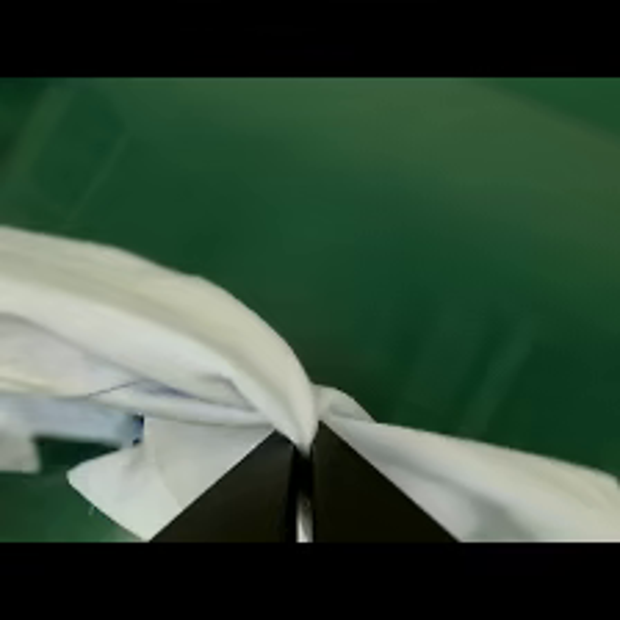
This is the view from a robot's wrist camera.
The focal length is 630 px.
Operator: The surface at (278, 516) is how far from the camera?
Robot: about 117 millimeters
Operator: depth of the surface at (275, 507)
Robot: about 119 millimeters
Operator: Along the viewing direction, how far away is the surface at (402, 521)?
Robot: about 108 millimeters
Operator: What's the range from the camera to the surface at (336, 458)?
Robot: about 138 millimeters
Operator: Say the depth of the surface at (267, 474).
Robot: about 131 millimeters
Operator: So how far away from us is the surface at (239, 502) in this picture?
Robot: about 117 millimeters
